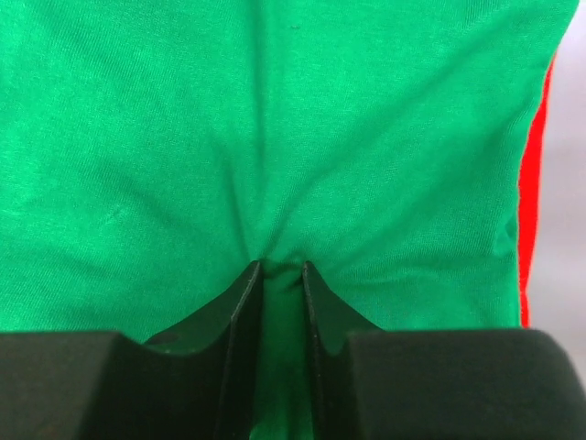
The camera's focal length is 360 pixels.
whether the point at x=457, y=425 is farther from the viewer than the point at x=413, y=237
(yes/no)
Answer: No
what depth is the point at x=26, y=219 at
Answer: ~12.0 cm
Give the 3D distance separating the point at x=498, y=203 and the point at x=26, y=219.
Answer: ~17.0 cm
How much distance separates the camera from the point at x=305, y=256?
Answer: ~13.4 cm
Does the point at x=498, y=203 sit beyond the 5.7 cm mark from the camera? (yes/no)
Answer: Yes
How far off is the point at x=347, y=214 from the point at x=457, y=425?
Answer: ~10.7 cm
